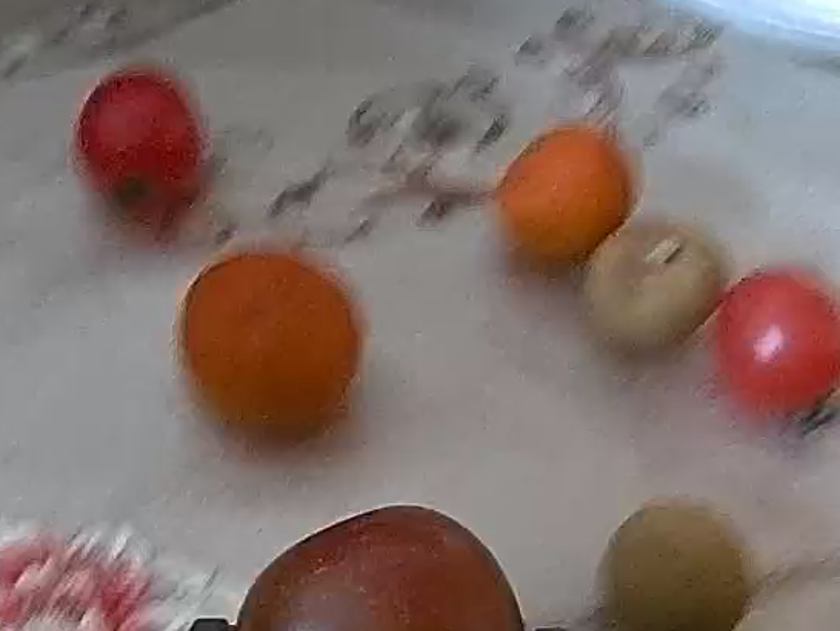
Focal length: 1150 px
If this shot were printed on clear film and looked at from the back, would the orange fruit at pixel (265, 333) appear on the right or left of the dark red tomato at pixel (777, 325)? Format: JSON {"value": "right"}
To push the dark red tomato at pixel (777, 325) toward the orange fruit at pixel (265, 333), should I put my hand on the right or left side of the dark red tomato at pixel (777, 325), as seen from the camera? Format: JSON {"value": "right"}
